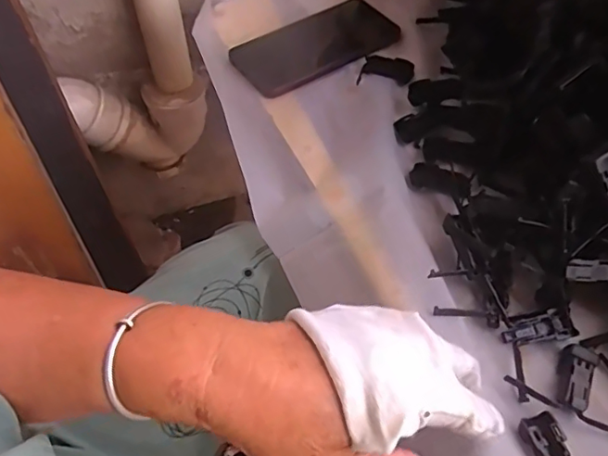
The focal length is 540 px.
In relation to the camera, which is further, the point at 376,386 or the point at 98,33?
the point at 98,33

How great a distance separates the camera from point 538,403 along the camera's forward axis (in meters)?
0.327

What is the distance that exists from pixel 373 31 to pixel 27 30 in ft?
1.193

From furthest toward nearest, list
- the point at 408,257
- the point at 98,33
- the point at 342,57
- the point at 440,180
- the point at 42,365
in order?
the point at 98,33 > the point at 342,57 > the point at 440,180 > the point at 408,257 > the point at 42,365

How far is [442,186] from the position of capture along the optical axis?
0.432m

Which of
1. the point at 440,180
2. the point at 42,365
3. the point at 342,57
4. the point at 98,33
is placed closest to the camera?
the point at 42,365

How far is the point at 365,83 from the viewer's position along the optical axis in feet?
1.661

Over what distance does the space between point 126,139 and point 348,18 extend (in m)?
0.347

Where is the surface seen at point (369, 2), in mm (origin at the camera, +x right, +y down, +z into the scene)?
(71, -242, 583)

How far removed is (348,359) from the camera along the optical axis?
0.798 ft

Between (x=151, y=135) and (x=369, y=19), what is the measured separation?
350 millimetres

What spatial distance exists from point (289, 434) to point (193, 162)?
0.729 m

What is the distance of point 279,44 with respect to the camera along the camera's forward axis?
1.809 ft

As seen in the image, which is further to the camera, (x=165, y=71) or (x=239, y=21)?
(x=165, y=71)

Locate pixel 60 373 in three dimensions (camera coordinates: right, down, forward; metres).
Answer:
(-0.112, 0.067, 0.256)

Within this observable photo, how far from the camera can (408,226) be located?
15.68 inches

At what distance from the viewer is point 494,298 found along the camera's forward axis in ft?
1.171

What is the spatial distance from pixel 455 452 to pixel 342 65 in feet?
1.208

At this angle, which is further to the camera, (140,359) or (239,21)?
(239,21)

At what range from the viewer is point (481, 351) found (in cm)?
35.2

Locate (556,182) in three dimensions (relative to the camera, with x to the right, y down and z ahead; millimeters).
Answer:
(168, -31, 349)

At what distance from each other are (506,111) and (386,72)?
0.142 m

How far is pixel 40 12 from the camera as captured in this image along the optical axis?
0.644 meters
